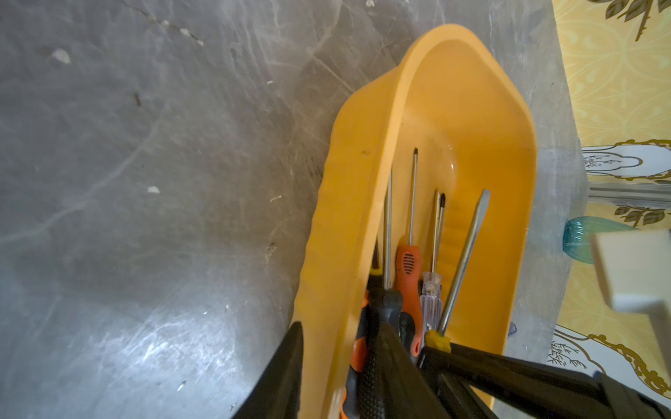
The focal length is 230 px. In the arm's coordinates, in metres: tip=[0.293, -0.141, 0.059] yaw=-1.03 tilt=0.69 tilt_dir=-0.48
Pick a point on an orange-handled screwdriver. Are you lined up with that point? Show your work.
Orange-handled screwdriver: pixel (409, 255)
Spot straight below the gripper: (337, 335)
Gap right in the image ≈ 0.101 m
Gap up in the image ≈ -0.001 m
Image right, in the arm's axes = (cos(yaw), sin(yaw)) = (cos(-1.03), sin(-1.03)) = (0.515, -0.857)
Image up, in the arm's axes = (-sin(yaw), cos(yaw)) = (0.857, 0.515)
Move = gap right × image right + gap up × image up = 0.101 × (0.515, -0.857) + (-0.001) × (0.857, 0.515) = (0.051, -0.087) m
New position = tip + move = (0.293, -0.141) + (0.051, -0.087) = (0.344, -0.228) m
Distance to move = √(0.051² + (-0.087)²) = 0.101 m
Lined up (within 0.02 m)? 0.101 ≥ 0.02, so no
